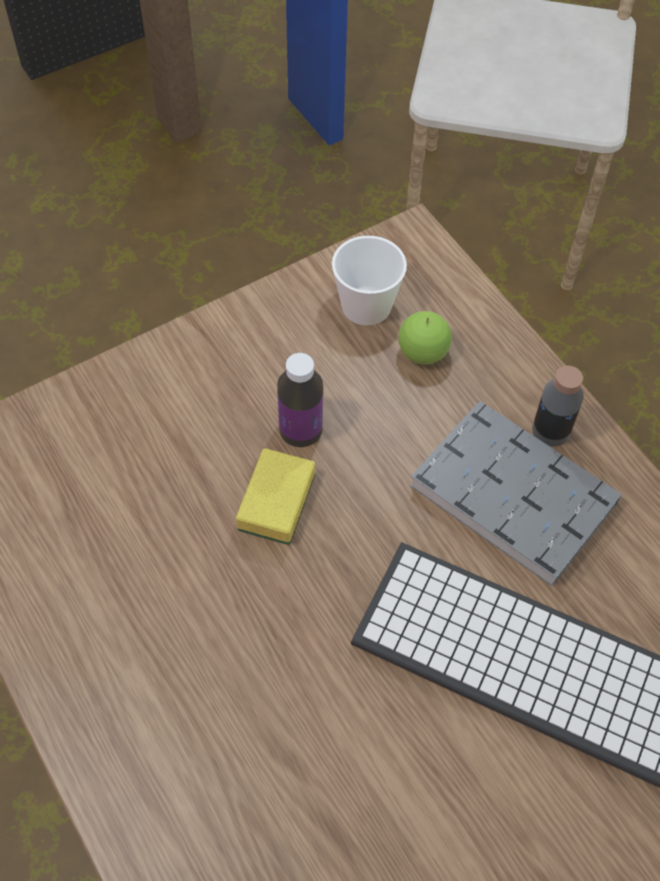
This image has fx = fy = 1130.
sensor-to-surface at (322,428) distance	1.34 m
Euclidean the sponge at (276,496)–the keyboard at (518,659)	0.32 m
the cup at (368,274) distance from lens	1.44 m
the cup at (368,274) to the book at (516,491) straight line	0.35 m
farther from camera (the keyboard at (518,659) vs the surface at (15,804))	the surface at (15,804)
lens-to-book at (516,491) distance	1.28 m
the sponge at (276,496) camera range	1.26 m
